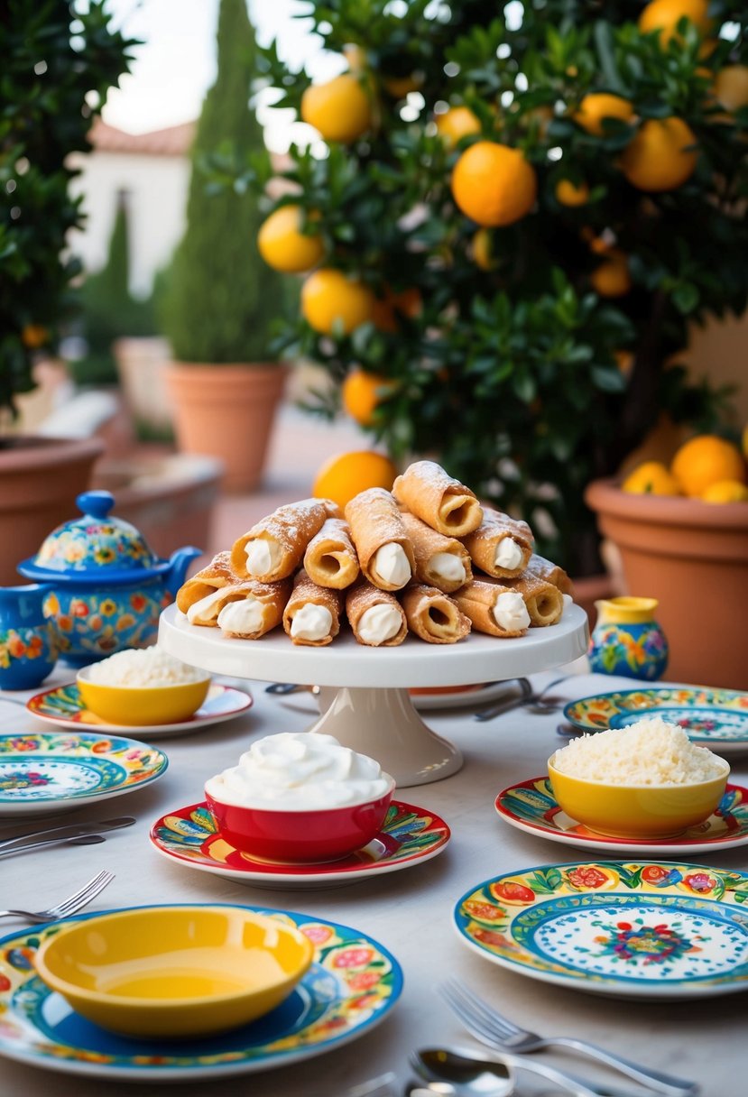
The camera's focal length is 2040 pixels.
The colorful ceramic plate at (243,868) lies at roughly 4.4 feet from the camera.
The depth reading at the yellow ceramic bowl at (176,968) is 3.9 feet.
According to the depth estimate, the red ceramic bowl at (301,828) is 4.4 feet from the camera.
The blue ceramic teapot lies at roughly 6.3 feet from the camera.
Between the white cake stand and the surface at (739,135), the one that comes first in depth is the white cake stand.
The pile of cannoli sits 5.0 feet from the camera.
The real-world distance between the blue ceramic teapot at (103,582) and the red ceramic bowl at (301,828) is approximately 2.1 feet.
